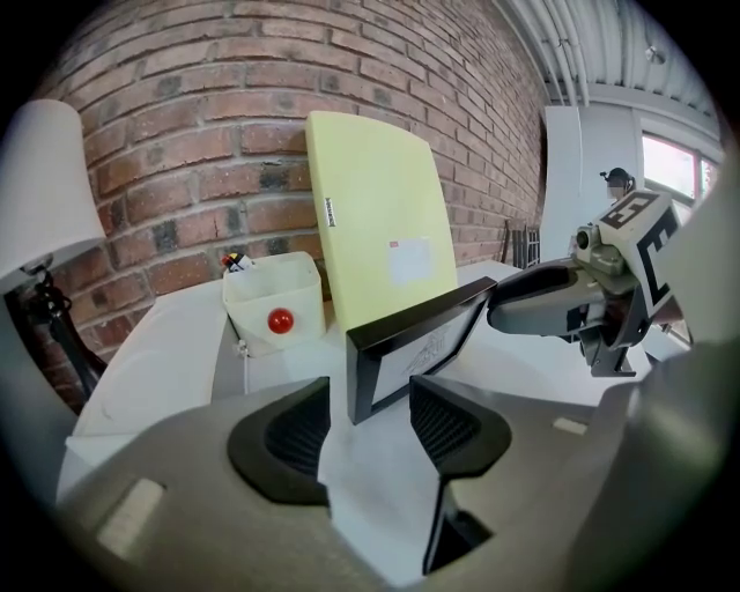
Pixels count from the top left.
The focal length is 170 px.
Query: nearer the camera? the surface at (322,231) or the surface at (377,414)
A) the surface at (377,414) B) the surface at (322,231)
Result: A) the surface at (377,414)
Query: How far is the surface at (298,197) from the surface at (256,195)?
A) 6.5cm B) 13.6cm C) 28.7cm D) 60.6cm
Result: A) 6.5cm
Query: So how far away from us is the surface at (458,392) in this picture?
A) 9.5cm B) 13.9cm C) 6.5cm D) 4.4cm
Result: C) 6.5cm
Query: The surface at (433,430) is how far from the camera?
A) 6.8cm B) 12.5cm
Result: A) 6.8cm
